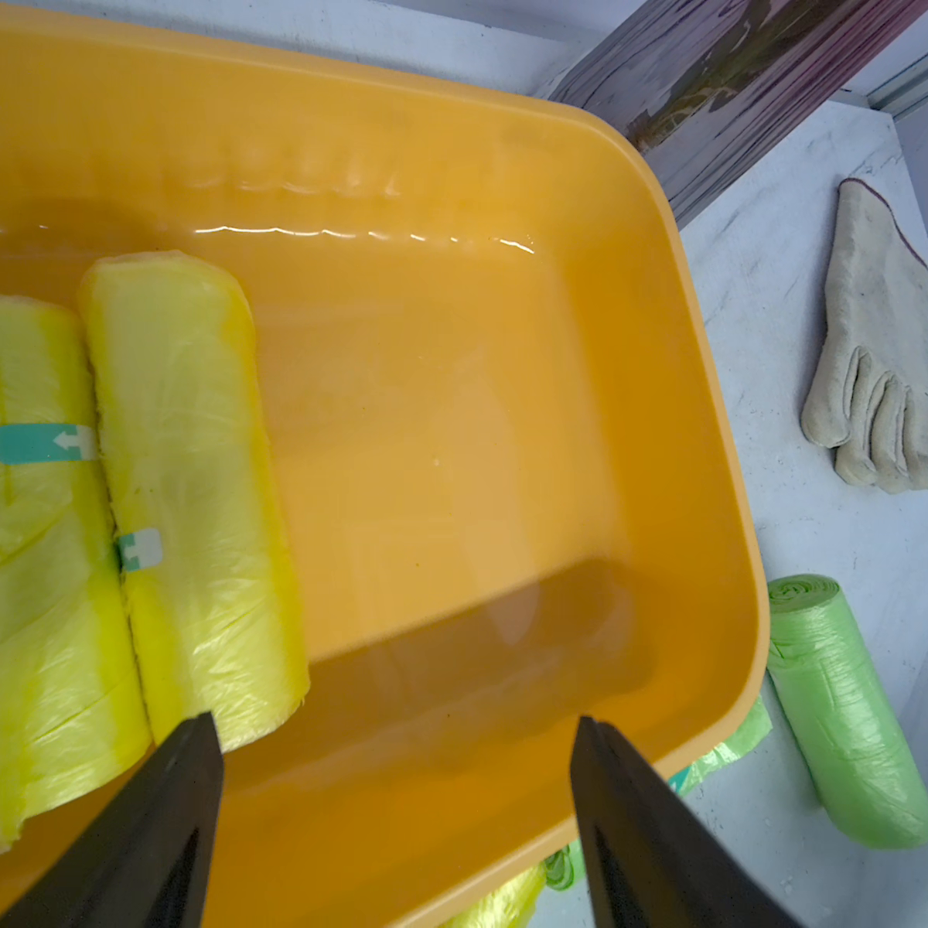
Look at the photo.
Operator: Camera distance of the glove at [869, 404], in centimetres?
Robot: 38.5 centimetres.
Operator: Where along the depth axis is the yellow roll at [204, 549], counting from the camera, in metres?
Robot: 0.151 metres.
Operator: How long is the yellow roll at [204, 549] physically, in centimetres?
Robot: 13.8 centimetres.
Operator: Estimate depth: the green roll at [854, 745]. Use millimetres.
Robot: 281 millimetres.
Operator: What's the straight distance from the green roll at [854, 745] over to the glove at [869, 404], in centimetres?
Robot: 23.3 centimetres.
